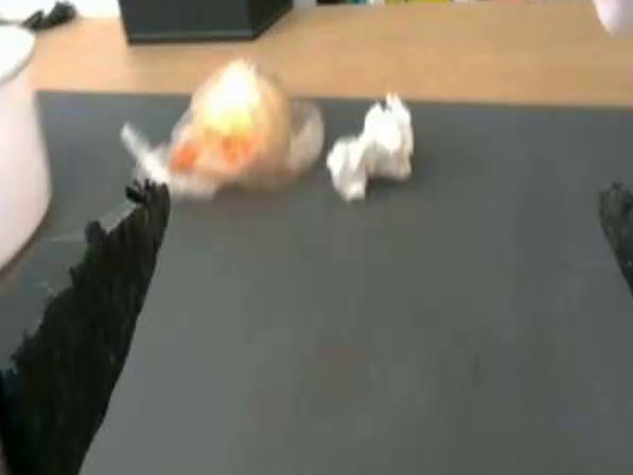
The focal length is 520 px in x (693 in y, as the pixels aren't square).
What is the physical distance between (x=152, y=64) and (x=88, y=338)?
59.2 centimetres

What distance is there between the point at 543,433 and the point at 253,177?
8.97 inches

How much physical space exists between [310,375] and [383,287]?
0.059m

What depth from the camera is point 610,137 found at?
0.351 metres

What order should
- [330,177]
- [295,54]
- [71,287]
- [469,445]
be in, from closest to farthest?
[71,287], [469,445], [330,177], [295,54]

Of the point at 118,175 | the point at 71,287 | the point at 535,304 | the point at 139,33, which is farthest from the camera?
the point at 139,33

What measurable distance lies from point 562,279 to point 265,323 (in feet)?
0.522

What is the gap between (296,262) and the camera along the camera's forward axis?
1.006ft

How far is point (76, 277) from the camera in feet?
0.303

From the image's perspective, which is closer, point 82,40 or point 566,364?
point 566,364

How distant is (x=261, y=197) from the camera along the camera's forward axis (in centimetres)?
35.5

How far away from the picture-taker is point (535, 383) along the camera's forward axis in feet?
0.758

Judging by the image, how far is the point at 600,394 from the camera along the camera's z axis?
0.729ft

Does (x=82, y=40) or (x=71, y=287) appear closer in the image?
(x=71, y=287)

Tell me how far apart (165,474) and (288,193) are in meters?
0.165

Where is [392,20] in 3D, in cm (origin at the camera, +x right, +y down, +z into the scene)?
(8.8, -18.8, 58.1)

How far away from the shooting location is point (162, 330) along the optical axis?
0.938 ft

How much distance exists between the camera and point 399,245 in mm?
305

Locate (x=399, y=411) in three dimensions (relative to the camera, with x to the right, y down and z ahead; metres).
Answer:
(0.037, 0.058, 0.232)

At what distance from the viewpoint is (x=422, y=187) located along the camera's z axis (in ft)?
1.120

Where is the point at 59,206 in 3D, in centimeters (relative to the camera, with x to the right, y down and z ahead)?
(-19.8, -1.9, 40.7)

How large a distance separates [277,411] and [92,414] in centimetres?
15.2

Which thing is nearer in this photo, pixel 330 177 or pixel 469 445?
pixel 469 445
